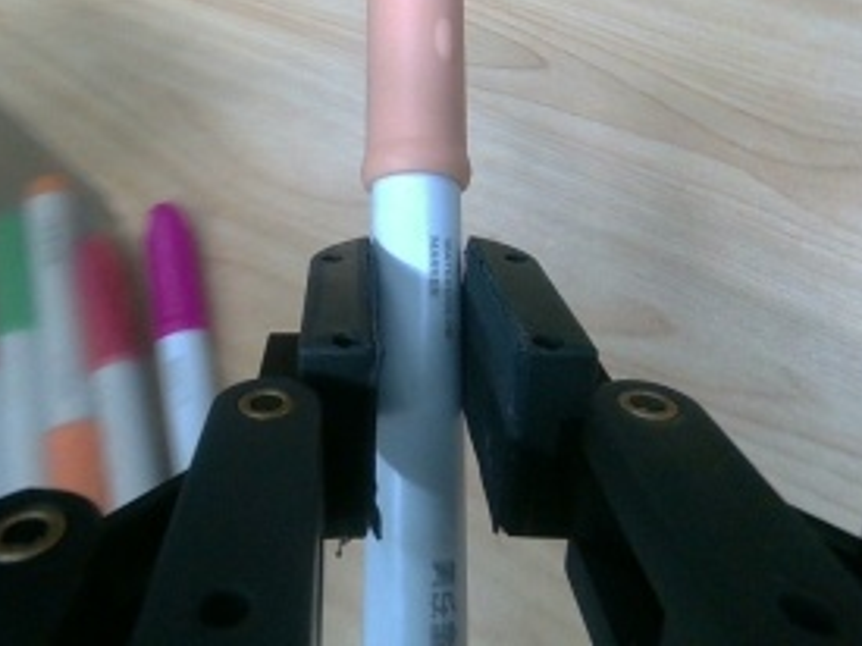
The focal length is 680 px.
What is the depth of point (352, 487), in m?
0.080
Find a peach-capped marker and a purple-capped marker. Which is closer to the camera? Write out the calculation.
Peach-capped marker: pixel (418, 167), depth ≈ 9.8 cm
Purple-capped marker: pixel (183, 349), depth ≈ 20.8 cm
Compare the depths: 9.8 < 20.8
Closer to the camera: peach-capped marker
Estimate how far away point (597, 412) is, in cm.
7.2
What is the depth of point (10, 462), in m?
0.208
